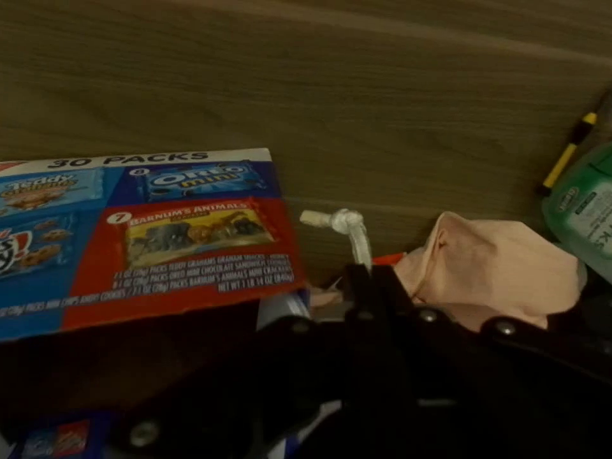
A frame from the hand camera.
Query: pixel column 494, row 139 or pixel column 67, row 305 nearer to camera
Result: pixel column 67, row 305
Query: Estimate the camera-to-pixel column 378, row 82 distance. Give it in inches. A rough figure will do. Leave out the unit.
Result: 16
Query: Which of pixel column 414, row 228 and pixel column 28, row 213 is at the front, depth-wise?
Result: pixel column 28, row 213
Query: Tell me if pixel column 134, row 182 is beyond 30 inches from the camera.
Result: no
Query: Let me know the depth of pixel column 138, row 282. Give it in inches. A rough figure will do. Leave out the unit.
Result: 9
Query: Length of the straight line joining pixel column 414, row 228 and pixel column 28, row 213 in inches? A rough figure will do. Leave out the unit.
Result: 14
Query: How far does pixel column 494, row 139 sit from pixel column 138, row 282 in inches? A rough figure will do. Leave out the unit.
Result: 14
